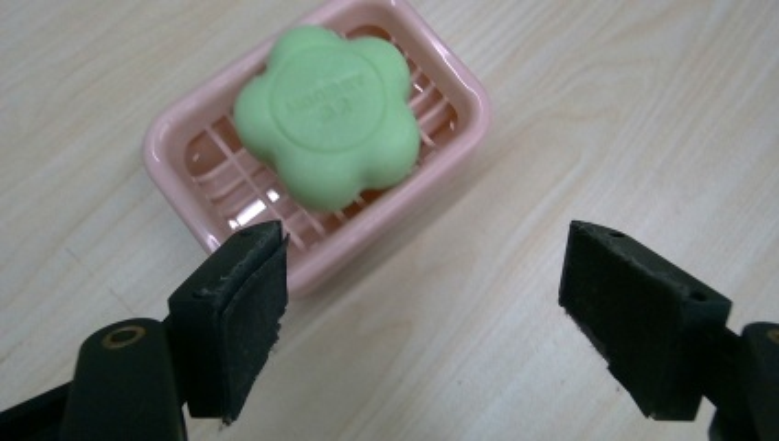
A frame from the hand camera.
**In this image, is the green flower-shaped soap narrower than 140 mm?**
Yes

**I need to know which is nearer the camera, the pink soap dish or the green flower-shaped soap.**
The green flower-shaped soap

